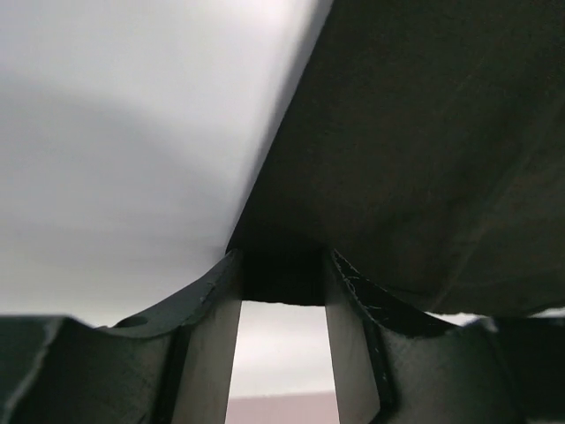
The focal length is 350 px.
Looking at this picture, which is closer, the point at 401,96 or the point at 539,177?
the point at 401,96

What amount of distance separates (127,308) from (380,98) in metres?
0.145

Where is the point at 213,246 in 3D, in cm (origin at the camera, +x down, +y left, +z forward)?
(1.3, 3.0, 14.3)

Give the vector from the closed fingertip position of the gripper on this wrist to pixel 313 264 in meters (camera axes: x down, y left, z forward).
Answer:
(0.005, -0.015, 0.006)

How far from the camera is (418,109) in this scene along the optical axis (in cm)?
10.8

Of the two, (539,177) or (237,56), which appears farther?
(539,177)

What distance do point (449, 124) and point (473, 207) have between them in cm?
4.7

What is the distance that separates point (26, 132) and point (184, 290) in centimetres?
6.1

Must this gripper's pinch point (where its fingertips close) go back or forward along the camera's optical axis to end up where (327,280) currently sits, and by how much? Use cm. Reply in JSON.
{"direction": "back", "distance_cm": 2.8}

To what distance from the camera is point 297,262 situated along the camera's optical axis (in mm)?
153

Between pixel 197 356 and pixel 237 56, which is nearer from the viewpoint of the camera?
pixel 197 356

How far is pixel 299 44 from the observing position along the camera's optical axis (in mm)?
91

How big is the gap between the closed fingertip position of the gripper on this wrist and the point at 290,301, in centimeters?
3.5

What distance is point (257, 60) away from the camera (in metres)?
0.092

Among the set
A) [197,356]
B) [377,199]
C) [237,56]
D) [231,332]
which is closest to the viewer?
[197,356]

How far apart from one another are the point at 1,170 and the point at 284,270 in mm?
107

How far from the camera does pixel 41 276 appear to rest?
0.137 metres

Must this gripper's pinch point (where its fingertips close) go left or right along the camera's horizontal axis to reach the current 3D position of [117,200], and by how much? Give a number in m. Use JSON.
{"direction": "left", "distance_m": 0.055}

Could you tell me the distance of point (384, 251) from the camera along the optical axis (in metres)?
0.156

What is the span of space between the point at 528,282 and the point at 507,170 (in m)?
0.098

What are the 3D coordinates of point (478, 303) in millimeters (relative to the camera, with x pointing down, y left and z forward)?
(52, -113, 201)

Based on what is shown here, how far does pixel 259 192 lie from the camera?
12.2 cm

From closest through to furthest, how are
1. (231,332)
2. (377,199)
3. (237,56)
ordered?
(237,56) → (231,332) → (377,199)

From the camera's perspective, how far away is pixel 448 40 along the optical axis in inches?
3.69

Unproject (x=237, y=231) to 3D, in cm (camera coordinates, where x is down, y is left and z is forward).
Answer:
(0.7, 1.9, 13.5)

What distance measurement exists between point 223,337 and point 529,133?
0.406ft

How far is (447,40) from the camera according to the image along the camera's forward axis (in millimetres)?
94
